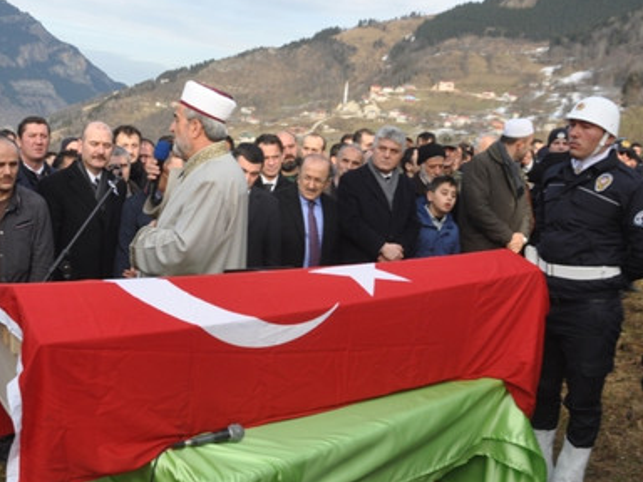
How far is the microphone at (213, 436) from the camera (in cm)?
268.0
